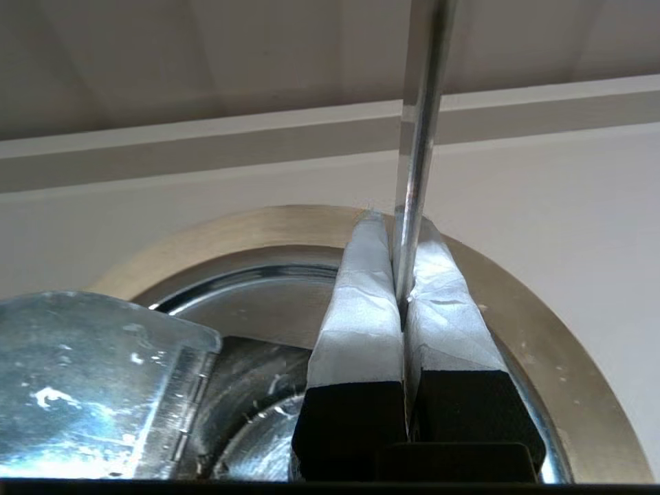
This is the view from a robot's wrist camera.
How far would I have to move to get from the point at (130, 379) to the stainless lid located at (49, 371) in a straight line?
About 0.025 m.
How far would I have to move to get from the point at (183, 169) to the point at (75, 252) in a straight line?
About 0.077 m.
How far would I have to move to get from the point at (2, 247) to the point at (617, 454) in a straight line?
About 0.326 m.
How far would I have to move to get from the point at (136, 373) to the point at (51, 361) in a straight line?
About 0.027 m.
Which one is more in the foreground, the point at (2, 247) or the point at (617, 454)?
The point at (617, 454).
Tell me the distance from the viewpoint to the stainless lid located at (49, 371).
About 0.151 m.
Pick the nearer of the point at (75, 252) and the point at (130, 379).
The point at (130, 379).
